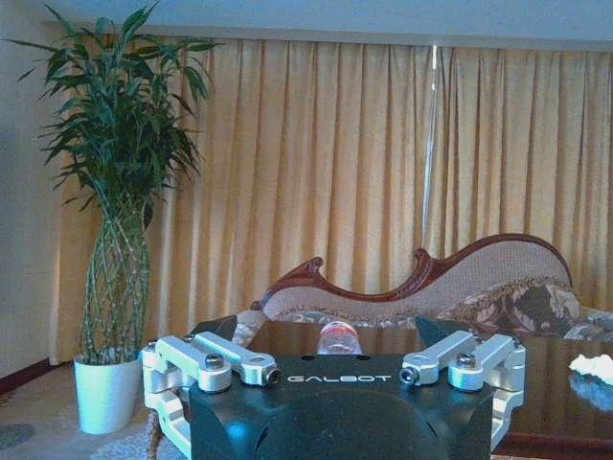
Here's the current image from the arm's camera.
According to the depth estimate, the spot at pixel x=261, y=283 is 2.57 metres from the camera.
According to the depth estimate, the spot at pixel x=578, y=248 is 2.56 metres from the camera.
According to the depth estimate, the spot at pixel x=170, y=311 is 2.56 metres from the camera.
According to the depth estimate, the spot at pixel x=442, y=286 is 1.99 metres from the camera.
